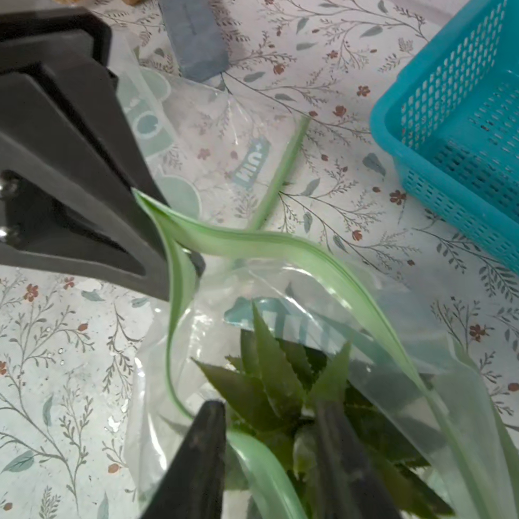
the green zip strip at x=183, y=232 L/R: left
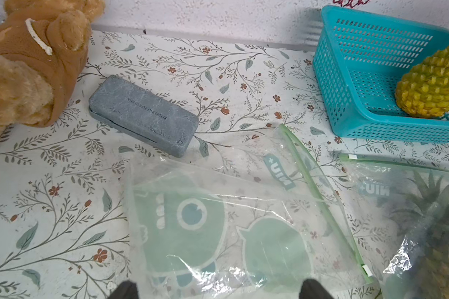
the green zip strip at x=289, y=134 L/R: right
